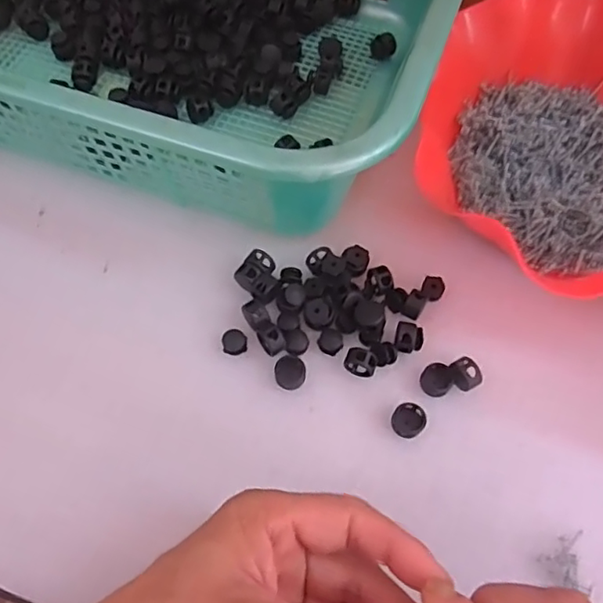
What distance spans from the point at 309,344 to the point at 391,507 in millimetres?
96

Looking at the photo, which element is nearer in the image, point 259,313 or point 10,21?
point 259,313

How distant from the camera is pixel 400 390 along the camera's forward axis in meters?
0.315

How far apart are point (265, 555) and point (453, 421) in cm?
13.6

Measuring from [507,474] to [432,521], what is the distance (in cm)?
4.7

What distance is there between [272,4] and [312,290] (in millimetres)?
252

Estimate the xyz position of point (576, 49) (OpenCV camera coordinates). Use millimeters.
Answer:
(186, -170, 390)

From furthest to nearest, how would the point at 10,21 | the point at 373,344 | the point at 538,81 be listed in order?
the point at 10,21
the point at 538,81
the point at 373,344

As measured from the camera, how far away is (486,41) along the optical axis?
0.384 meters

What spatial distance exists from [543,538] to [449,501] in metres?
0.047

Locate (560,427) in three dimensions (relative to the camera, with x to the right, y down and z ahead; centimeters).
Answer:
(13.7, 6.7, 30.5)

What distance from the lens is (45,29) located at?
0.434 m

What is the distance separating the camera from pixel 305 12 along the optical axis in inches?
17.45

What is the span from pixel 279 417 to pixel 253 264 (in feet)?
0.293

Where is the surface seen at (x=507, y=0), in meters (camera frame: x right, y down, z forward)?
(0.136, -0.198, 0.379)

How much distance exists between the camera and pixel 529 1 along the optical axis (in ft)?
1.245

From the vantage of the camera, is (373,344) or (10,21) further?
(10,21)

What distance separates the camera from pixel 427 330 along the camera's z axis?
0.332 meters

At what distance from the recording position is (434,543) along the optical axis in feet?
0.915

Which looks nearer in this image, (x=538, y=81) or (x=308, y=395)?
(x=308, y=395)

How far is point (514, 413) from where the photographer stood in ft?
1.010

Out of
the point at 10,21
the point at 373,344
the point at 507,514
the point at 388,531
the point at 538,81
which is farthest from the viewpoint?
the point at 10,21

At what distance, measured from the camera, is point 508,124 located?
0.371m
